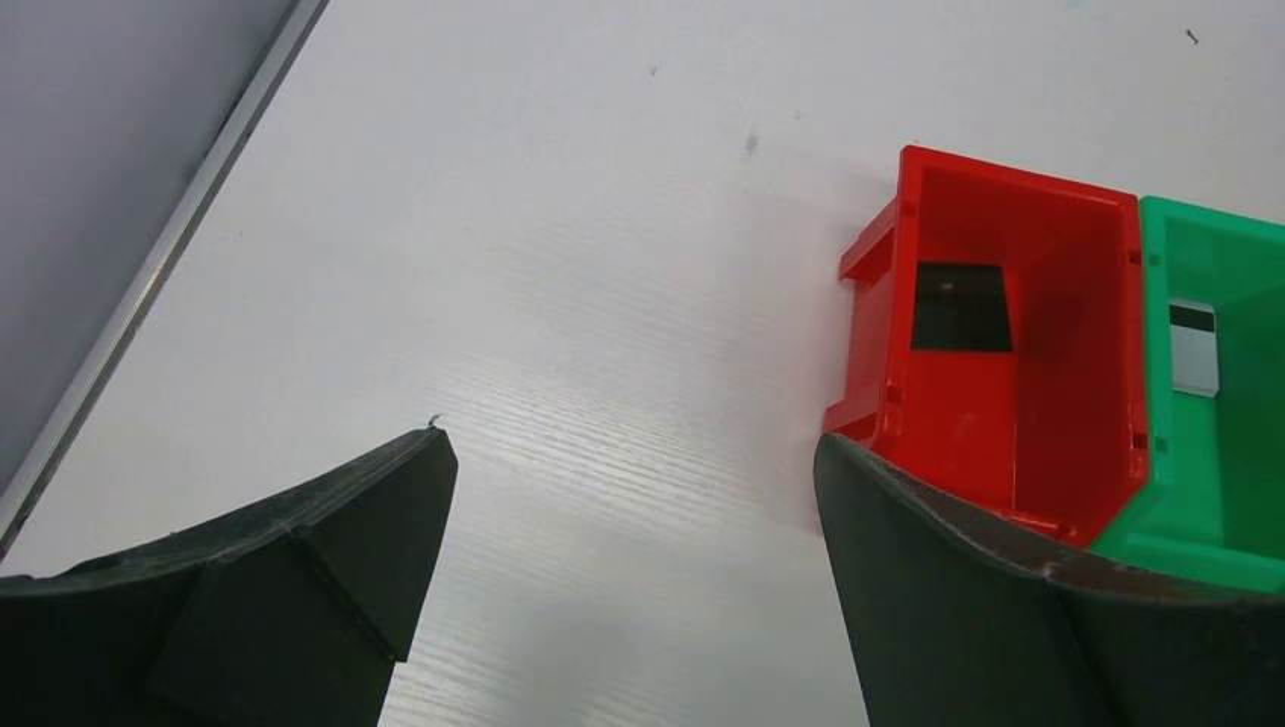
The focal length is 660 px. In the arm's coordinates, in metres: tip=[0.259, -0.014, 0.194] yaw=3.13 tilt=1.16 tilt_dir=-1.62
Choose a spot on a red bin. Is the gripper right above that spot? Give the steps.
Red bin: pixel (993, 265)
Where the gripper would land: (610, 501)
Error right in the picture ≈ 0.215 m
Error up in the picture ≈ 0.137 m
Picture right, in the arm's axes = (cos(yaw), sin(yaw)) = (cos(3.13), sin(3.13)) = (-1.000, 0.012)
Picture up, in the arm's axes = (-sin(yaw), cos(yaw)) = (-0.012, -1.000)
Move = error right × picture right + error up × picture up = 0.215 × (-1.000, 0.012) + 0.137 × (-0.012, -1.000) = (-0.217, -0.134) m
New position = tip + move = (0.259, -0.014) + (-0.217, -0.134) = (0.042, -0.148) m
Distance to move = √((-0.217)² + (-0.134)²) = 0.255 m
Lined up (within 0.02 m)? 0.255 ≥ 0.02, so no
